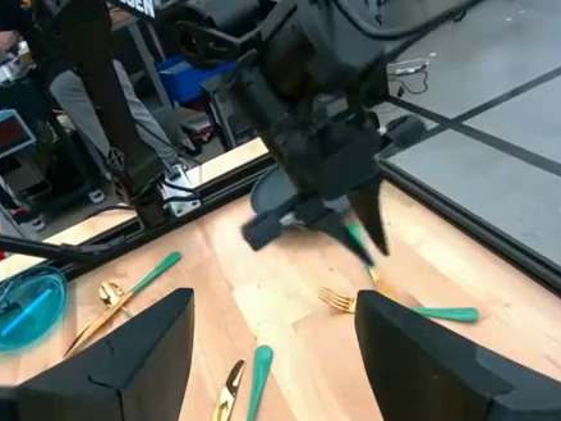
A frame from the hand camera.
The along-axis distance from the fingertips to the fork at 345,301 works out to 0.349 m.
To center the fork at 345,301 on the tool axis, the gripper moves 0.120 m to the right and 0.202 m down.
